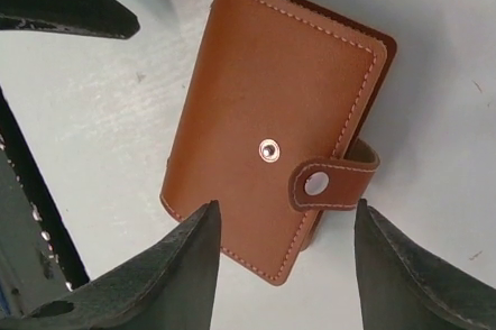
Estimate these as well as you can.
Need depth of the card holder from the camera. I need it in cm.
18.3 cm
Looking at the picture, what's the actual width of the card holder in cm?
8.2 cm
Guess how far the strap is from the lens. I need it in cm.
17.6 cm
